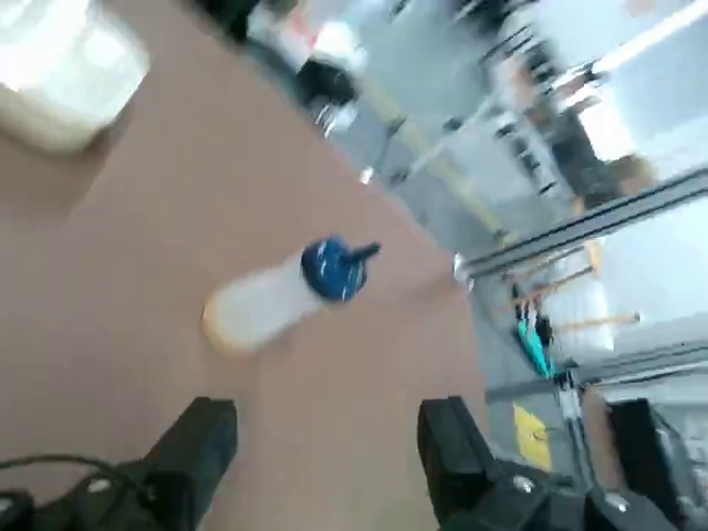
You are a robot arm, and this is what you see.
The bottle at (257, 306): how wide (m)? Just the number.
0.051
